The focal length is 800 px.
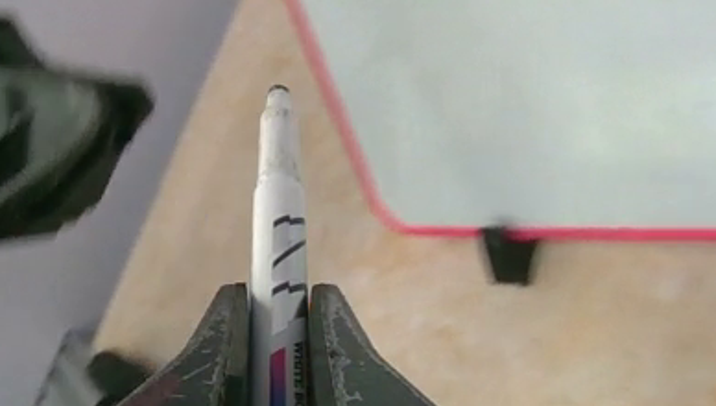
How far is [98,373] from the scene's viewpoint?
0.67 metres

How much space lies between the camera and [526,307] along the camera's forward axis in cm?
41.6

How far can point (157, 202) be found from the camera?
0.78 meters

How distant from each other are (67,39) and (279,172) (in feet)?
2.29

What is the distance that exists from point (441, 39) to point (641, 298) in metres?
0.15

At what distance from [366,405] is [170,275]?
0.64 meters

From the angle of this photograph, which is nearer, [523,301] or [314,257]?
[523,301]

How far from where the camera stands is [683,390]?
1.130ft

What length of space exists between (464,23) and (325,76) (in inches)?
4.19

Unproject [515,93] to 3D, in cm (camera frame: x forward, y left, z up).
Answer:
(36.8, -7.1, 5.0)

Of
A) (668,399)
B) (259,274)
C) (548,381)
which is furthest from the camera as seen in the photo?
(548,381)

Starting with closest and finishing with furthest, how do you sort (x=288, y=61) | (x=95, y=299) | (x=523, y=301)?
(x=523, y=301) < (x=288, y=61) < (x=95, y=299)

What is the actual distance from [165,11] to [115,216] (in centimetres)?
22.5

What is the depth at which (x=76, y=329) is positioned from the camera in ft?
2.77

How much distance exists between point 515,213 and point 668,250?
0.07 meters

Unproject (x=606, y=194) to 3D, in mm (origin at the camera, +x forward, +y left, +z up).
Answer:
(361, -109, 4)

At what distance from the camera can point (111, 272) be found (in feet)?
2.80

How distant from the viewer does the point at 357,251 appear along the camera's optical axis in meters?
0.53

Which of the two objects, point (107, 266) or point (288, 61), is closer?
point (288, 61)

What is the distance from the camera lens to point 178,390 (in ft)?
0.29

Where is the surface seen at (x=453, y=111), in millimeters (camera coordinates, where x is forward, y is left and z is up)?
(400, -46, 45)

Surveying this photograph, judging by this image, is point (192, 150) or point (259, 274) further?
point (192, 150)

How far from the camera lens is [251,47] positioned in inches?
29.06
